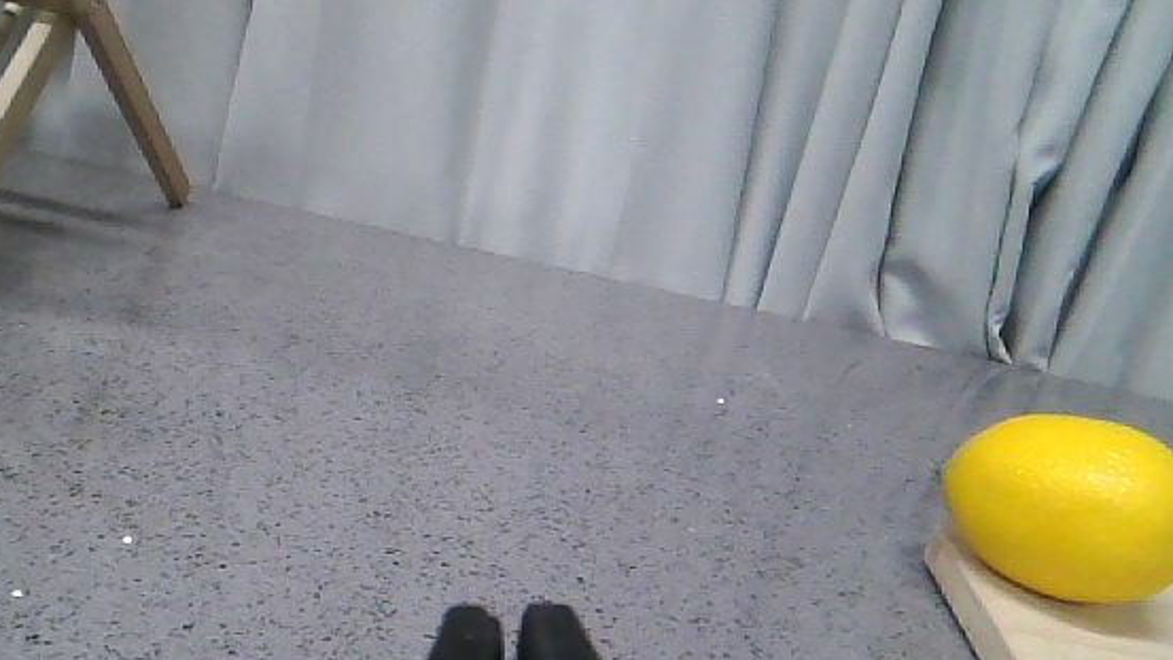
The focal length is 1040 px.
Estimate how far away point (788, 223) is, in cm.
73.3
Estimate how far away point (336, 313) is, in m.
0.579
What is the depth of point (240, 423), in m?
0.433
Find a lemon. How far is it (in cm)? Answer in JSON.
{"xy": [1068, 508], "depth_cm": 36.2}
